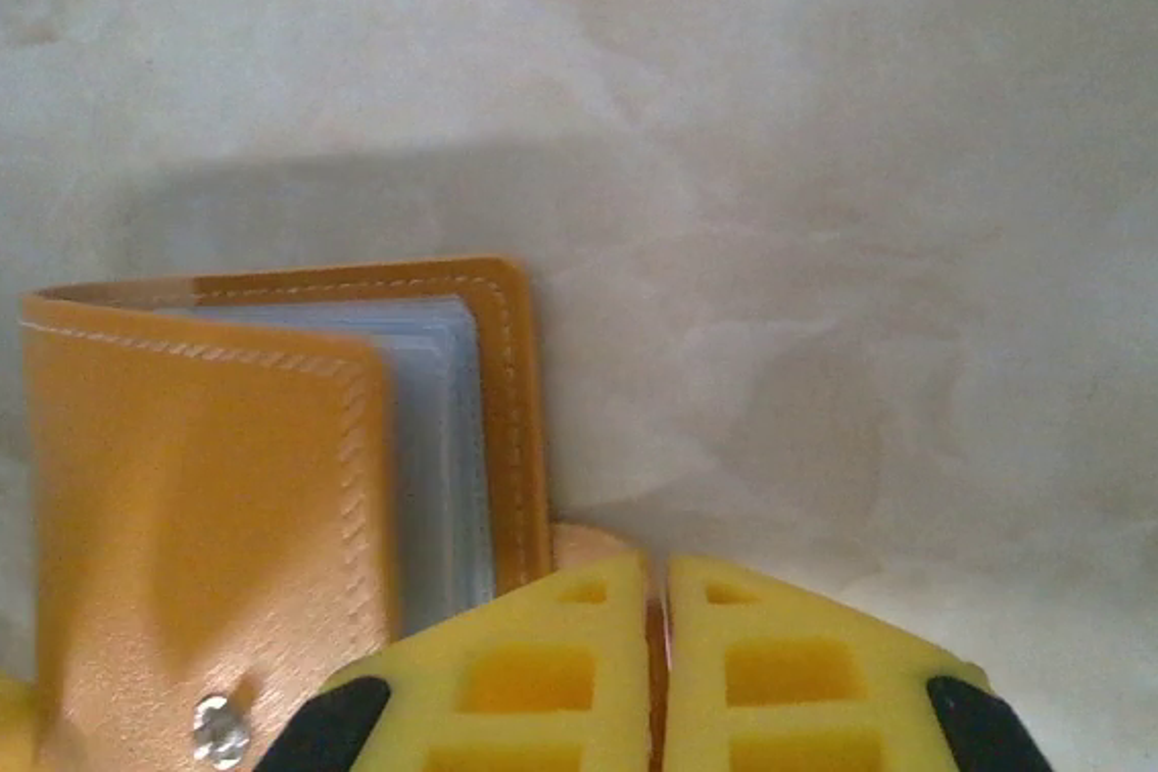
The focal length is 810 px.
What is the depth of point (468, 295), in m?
0.119
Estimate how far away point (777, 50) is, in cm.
11.1
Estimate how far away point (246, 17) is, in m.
0.129
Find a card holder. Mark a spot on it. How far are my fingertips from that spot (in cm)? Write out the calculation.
Where the fingertips would meet: at (649, 594), depth ≈ 9.3 cm
Card holder: at (237, 527), depth ≈ 10.2 cm
Ahead = object depth − fingertip depth = 10.2 − 9.3 = 0.9 cm
Right of the fingertips ≈ -5.2 cm
Down from the fingertips ≈ -0.5 cm
Total distance = √(ahead² + right² + down²) = √(0.9² + (-5.2)² + (-0.5)²) = 5.3 cm
